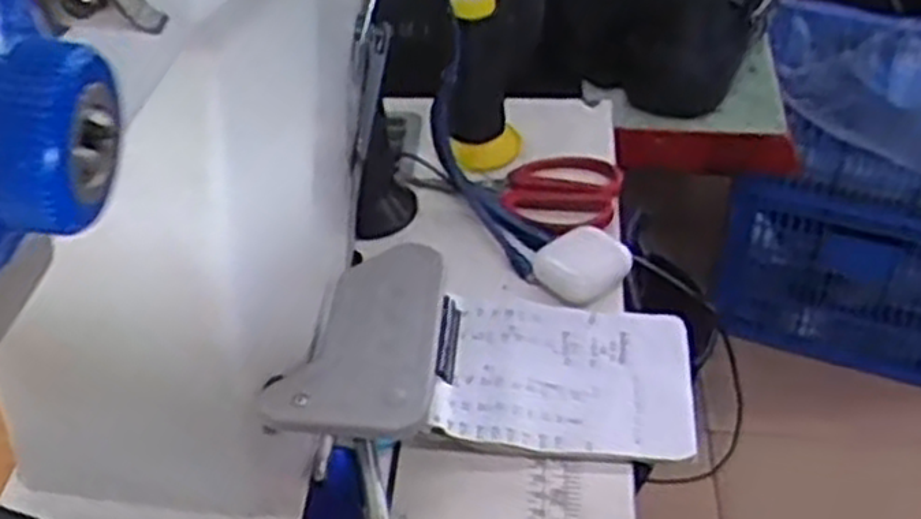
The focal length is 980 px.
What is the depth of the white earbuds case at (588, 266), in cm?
60.0
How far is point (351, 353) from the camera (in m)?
0.436
